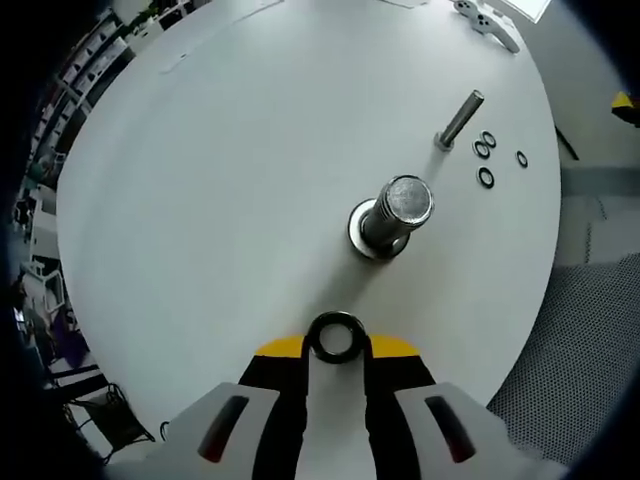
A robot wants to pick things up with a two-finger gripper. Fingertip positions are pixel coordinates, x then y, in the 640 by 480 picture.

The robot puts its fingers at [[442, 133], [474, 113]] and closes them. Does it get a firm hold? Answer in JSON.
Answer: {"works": true}

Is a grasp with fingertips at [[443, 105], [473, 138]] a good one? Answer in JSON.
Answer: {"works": true}

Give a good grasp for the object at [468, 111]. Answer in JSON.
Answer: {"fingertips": [[456, 107], [462, 136]]}

